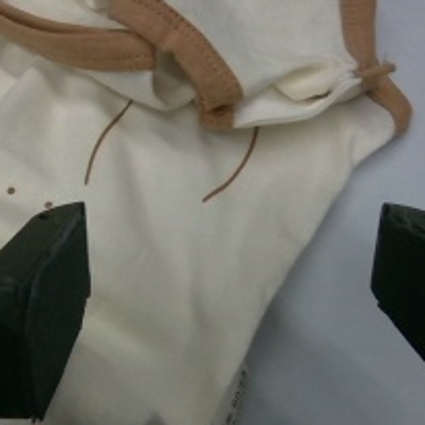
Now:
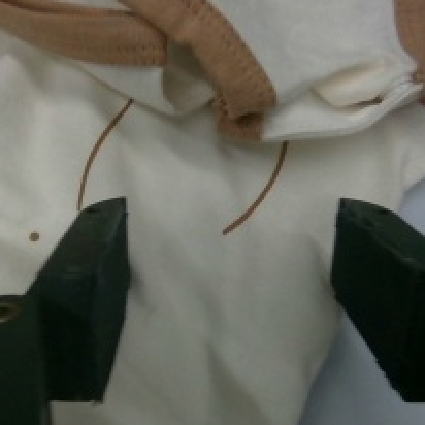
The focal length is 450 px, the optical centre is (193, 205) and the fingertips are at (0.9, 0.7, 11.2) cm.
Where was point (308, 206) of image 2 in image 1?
[274, 179]
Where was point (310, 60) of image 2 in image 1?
[270, 63]
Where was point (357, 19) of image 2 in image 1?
[311, 31]
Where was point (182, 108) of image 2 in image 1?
[170, 104]
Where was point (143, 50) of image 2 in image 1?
[136, 58]
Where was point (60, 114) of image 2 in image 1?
[73, 112]
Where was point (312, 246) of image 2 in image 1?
[278, 210]
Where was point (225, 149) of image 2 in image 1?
[206, 136]
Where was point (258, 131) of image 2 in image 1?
[230, 120]
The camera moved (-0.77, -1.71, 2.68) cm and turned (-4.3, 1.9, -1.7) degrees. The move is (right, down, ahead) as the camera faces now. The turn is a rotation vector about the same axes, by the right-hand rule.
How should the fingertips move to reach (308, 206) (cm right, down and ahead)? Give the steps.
Match in image 1: (274, 179)
Lens distortion: small
Corrected for the turn = (274, 179) rotated by (4.3, -1.9, 1.7) degrees = (260, 147)
Parallax in y = 147 - 206 = -59 px
Pixels from centre = 147 - 205 = -58 px
Depth = (focal length * move down - pixels from centre * move ahead) / parallax = (450 * (-1.71) - (-58) * 2.68) / (-59) = (-769.5 - (-155.44)) / (-59) = -614.06 / (-59) = 10.4 cm
Right of the camera = (x - centre x) * depth / focal length = (308 - 193) * 10.4 / 450 = 2.7 cm
Down from the camera = (y - centre y) * depth / focal length = (206 - 205) * 10.4 / 450 = 0.0 cm
From the fingertips = (right, down, depth) - fingertips = (2.7, 0.0, 10.4) - (0.9, 0.7, 11.2) = (1.8, -0.7, -0.8) cm
Would closing now pinch that exact spot? yes
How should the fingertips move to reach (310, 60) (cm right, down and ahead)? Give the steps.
Match in image 1: (270, 63)
Lens distortion: small
Corrected for the turn = (270, 63) rotated by (4.3, -1.9, 1.7) degrees = (261, 28)
Parallax in x = 261 - 310 = -49 px
Pixels from centre = 261 - 193 = 68 px
Depth = (focal length * move right - pixels from centre * move ahead) / parallax = (450 * (-0.77) - 68 * 2.68) / (-49) = (-346.5 - 182.24) / (-49) = -528.74 / (-49) = 10.8 cm
Right of the camera = (x - centre x) * depth / focal length = (310 - 193) * 10.8 / 450 = 2.8 cm
Down from the camera = (y - centre y) * depth / focal length = (60 - 205) * 10.8 / 450 = -3.5 cm
From the fingertips = (right, down, depth) - fingertips = (2.8, -3.5, 10.8) - (0.9, 0.7, 11.2) = (1.9, -4.2, -0.4) cm
Would closing now pinch that exact spot? no
